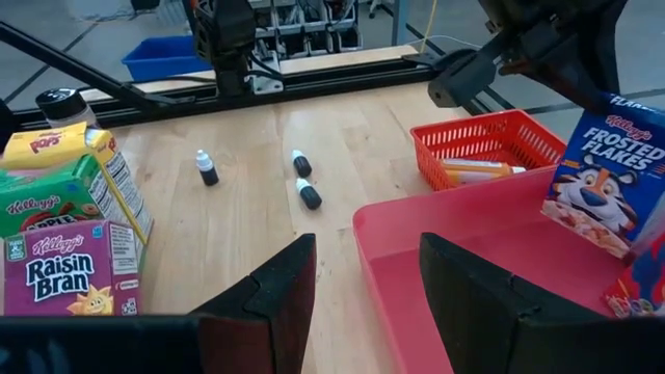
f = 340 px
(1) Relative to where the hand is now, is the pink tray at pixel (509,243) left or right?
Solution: Right
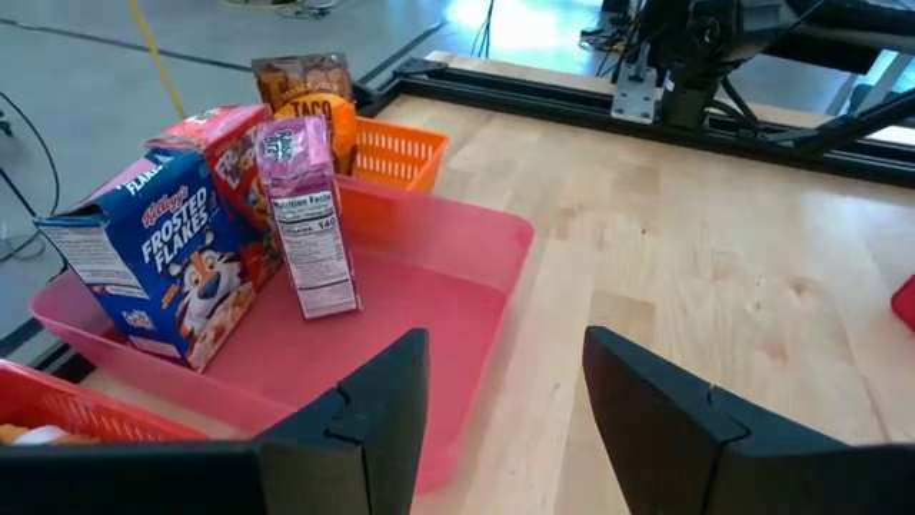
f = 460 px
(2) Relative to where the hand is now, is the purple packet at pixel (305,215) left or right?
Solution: Left
